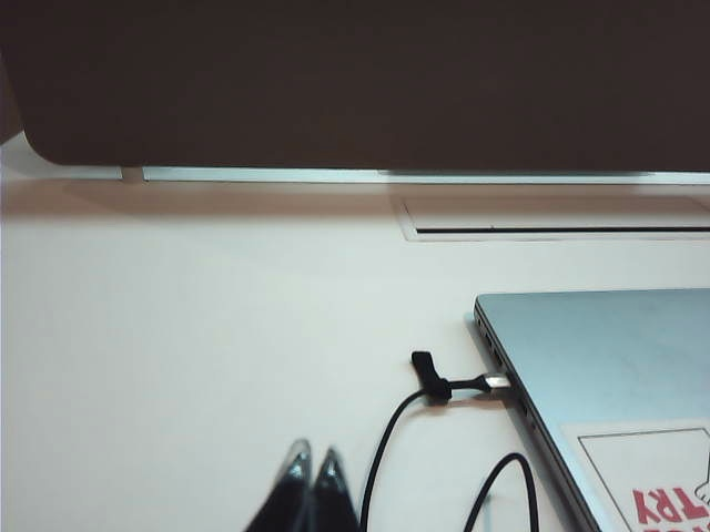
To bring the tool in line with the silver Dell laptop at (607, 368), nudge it right.
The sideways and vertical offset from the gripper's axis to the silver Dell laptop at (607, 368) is 16.4 centimeters to the right and 13.6 centimeters down.
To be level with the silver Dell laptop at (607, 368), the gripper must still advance 19.1 centimeters.
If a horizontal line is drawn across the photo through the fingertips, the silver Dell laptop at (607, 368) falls above it.
